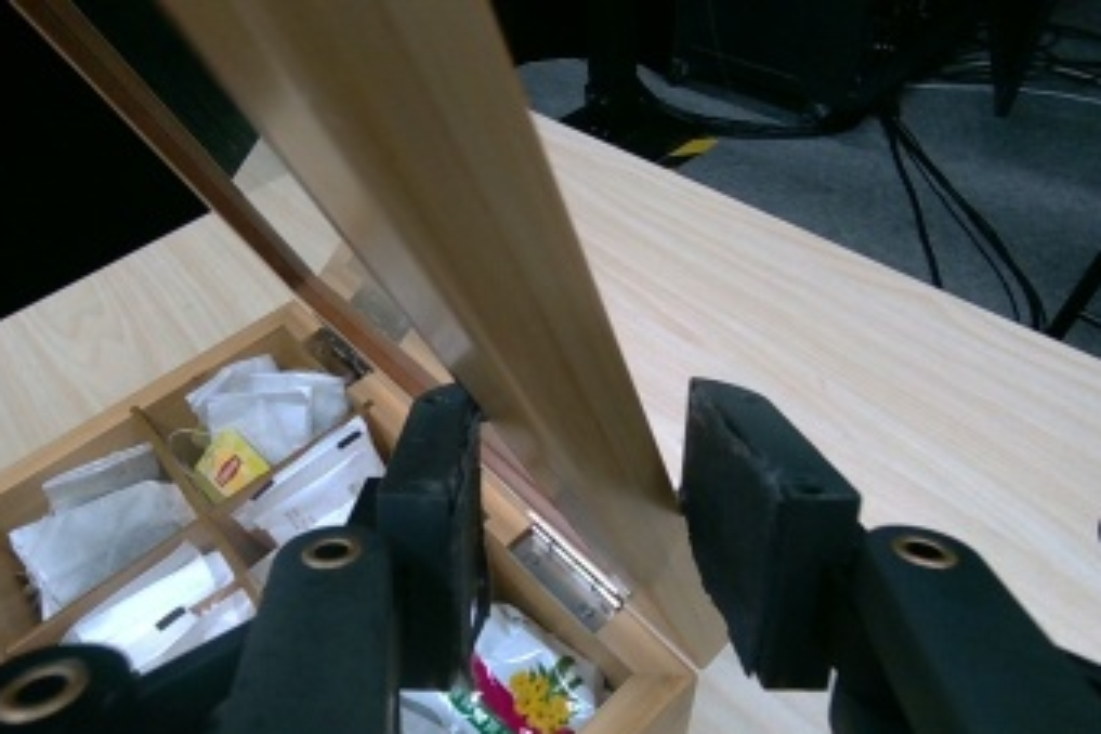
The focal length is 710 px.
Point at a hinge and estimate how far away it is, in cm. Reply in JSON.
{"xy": [582, 589], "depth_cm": 21.0}
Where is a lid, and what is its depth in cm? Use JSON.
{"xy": [371, 89], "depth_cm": 4.9}
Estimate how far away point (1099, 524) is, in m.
0.282
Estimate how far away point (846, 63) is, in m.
1.486
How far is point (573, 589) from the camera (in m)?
0.210
